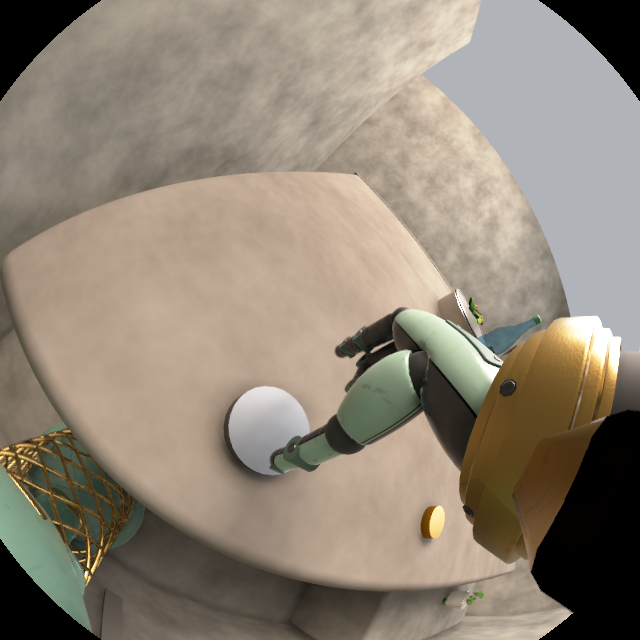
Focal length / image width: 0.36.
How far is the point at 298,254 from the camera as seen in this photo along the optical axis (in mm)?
296

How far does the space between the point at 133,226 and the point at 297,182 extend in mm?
345

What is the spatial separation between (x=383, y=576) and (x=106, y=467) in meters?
0.28

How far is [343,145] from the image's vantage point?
223.9 cm

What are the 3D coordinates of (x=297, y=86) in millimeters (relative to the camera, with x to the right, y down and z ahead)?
(-101, -1046, 668)

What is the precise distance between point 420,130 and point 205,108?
241.5cm

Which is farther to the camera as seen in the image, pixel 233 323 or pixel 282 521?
pixel 233 323

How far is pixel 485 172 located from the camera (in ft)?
5.78

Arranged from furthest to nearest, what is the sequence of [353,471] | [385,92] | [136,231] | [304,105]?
1. [385,92]
2. [304,105]
3. [353,471]
4. [136,231]

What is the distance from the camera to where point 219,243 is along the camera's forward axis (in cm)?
21.7

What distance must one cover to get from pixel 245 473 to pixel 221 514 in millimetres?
37

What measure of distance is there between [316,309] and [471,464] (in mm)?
239

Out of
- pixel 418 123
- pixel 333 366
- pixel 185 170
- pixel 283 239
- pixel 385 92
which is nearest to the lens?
pixel 333 366

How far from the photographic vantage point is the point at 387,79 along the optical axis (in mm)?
925

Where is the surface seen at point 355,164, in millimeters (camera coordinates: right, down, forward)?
(422, -1849, 2331)

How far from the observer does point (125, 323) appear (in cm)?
12.6

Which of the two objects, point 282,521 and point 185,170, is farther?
point 185,170

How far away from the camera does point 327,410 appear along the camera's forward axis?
0.693 feet

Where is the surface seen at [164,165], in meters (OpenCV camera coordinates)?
(-0.583, -0.579, 0.602)

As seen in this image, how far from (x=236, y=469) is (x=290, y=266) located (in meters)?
0.22

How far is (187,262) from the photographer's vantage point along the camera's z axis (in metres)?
0.18

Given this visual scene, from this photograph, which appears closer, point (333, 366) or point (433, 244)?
point (333, 366)

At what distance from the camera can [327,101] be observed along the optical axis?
91.0 cm
